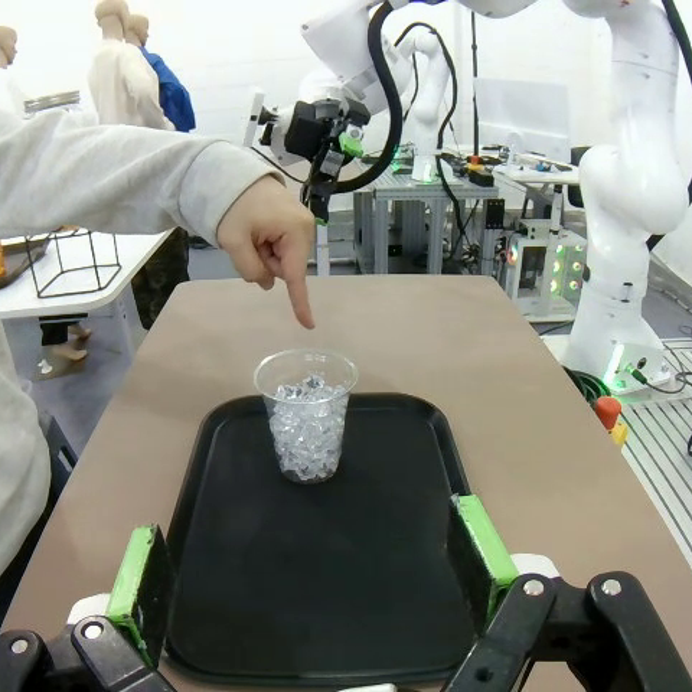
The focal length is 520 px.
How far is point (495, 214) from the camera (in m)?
2.401
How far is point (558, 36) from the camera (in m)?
3.323
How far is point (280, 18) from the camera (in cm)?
330.8
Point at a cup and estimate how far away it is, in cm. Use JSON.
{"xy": [306, 385], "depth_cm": 47.8}
